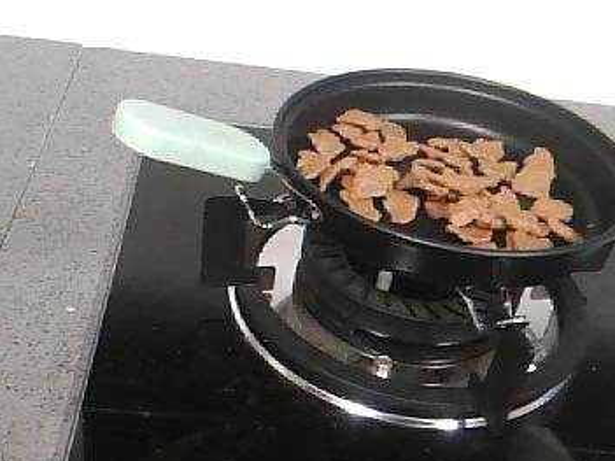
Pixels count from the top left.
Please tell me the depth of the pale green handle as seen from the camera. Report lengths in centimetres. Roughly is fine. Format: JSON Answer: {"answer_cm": 31}
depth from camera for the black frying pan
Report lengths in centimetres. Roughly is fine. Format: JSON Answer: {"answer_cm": 45}
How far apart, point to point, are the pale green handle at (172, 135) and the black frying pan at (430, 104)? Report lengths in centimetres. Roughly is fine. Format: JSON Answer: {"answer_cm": 19}
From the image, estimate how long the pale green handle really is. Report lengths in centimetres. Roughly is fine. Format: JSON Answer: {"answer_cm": 6}
